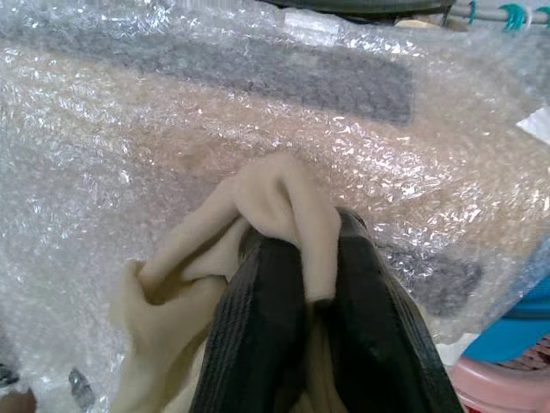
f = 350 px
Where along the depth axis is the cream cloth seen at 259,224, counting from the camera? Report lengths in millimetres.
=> 72 millimetres
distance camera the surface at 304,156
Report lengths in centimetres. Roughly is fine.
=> 20 centimetres
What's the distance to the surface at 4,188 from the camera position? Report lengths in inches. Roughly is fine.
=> 10 inches
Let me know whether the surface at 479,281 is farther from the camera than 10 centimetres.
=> Yep
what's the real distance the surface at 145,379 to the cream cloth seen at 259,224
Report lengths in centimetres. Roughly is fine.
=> 5 centimetres
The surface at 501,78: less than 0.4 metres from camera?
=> Yep
